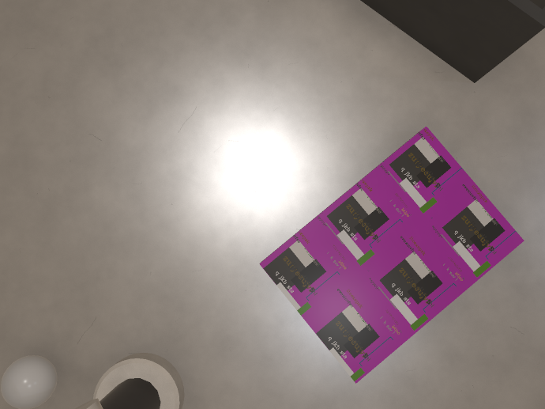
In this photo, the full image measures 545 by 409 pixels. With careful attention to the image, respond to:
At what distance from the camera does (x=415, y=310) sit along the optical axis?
22.37 inches

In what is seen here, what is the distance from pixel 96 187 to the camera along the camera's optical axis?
0.618m

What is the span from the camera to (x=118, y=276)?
611 mm

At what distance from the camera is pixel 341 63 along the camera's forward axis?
61.9cm

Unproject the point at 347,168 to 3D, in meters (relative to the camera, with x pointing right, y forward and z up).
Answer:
(0.092, 0.612, 0.044)

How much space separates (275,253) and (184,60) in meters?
0.263

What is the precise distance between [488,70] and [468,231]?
0.184 meters

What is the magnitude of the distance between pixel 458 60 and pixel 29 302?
586 mm

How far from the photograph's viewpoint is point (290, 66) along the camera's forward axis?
0.621 m

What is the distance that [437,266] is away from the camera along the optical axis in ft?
1.871

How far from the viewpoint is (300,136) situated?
61.5 cm

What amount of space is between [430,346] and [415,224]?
0.487ft

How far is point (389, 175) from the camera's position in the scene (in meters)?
0.577

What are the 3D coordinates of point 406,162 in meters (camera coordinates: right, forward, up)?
(0.154, 0.578, 0.048)

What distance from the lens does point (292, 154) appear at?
614mm

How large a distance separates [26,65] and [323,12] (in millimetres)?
374

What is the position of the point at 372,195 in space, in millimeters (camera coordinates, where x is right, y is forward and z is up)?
(114, 577, 11)
